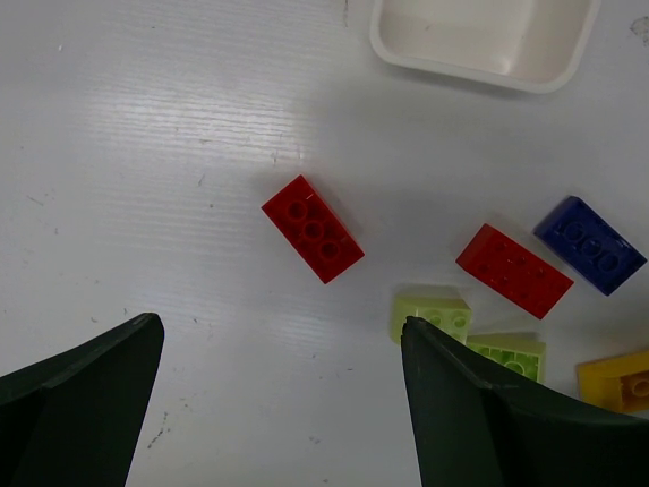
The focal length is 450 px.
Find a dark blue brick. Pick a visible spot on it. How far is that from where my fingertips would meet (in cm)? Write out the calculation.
Where the fingertips would meet: at (274, 325), depth ≈ 14.9 cm
Dark blue brick: at (578, 235), depth ≈ 27.6 cm
Forward = object depth − fingertip depth = 27.6 − 14.9 = 12.7 cm
Right of the fingertips ≈ 18.5 cm
Down from the fingertips ≈ -4.2 cm
Distance = √(forward² + right² + down²) = √(12.7² + 18.5² + (-4.2)²) = 22.8 cm
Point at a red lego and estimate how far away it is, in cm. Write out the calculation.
Pixel: (298, 212)
Edge pixels: (281, 191), (346, 269)
Apparent span = √((346 − 281)² + (269 − 191)²) = 102 px
Real span ≈ 6.2 cm
Depth = focal length × real span / apparent span = 450 × 6.2 / 102 = 27.4 cm
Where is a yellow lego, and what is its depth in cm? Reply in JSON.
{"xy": [617, 384], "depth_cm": 29.4}
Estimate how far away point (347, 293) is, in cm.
30.7
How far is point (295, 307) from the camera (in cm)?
31.2
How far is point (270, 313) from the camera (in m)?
0.315
